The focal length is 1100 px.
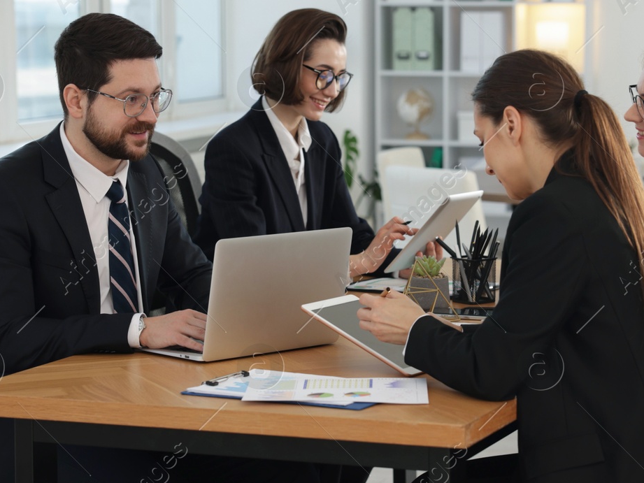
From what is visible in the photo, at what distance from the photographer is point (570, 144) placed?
176 cm

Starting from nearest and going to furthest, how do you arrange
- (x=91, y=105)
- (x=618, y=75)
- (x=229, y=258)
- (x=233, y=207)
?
(x=229, y=258) → (x=91, y=105) → (x=233, y=207) → (x=618, y=75)

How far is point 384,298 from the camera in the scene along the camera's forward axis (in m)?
1.84

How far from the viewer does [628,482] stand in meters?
1.61

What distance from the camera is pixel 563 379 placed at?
165 centimetres

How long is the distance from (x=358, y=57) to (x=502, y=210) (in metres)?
1.30

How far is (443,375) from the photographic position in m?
1.69

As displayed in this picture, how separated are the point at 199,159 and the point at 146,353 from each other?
3963mm

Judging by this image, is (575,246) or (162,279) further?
(162,279)

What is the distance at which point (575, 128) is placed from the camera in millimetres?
1759

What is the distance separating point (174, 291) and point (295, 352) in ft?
1.76

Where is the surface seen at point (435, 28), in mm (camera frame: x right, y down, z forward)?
(696, -1304, 6694)

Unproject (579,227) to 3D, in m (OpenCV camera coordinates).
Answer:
(0.38, -0.02, 1.63)

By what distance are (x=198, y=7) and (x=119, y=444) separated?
5.00 meters

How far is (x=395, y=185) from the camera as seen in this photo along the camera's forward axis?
4.66m

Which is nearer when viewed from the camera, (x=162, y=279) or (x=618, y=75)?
(x=162, y=279)

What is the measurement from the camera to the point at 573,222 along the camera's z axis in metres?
1.63

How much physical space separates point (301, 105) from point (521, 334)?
146 cm

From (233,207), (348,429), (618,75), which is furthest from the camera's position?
(618,75)

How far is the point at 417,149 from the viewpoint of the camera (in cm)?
532

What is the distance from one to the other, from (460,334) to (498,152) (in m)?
0.32

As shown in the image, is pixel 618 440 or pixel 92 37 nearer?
pixel 618 440

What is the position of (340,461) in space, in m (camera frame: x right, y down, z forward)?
(0.03, 0.32, 1.63)
